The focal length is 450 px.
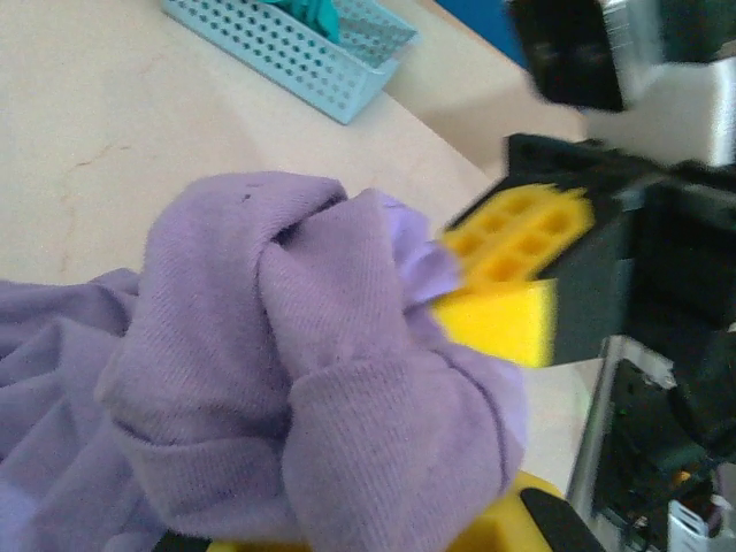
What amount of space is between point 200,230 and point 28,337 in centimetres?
19.5

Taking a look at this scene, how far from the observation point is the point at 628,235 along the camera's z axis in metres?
0.146

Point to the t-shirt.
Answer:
[288,380]

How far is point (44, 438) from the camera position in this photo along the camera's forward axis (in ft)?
0.626

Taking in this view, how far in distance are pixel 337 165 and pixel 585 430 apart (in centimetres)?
37.5

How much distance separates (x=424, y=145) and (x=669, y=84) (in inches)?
19.80

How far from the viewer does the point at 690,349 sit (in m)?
0.151

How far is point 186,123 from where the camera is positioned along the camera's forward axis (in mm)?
446

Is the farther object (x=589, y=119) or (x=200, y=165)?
(x=200, y=165)

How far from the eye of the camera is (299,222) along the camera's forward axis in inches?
3.48

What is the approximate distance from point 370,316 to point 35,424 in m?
0.200

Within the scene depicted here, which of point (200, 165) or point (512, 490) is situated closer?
point (512, 490)

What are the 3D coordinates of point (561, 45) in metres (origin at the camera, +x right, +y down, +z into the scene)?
(0.061, -0.072, 0.141)

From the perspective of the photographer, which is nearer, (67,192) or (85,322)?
(85,322)

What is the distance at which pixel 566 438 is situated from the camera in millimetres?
409

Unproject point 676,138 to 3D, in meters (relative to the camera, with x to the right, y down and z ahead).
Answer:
(0.104, -0.046, 0.151)

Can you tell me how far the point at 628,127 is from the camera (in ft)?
0.535

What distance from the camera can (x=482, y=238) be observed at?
0.518 feet
